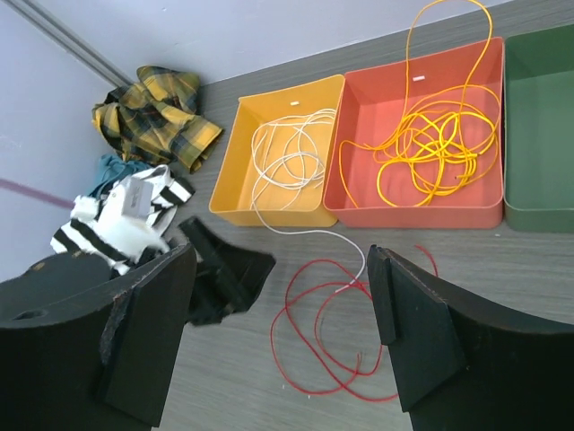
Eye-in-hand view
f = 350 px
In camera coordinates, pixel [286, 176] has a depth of 53.4 centimeters.
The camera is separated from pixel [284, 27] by 57.9 centimeters.
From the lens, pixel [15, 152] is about 63.4 centimeters away.
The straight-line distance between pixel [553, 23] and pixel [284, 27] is 37.2 centimeters.
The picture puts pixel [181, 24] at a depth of 61.9 centimeters.
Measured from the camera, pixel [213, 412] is 44.2 centimeters away.
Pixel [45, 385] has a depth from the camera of 6.2 centimeters.
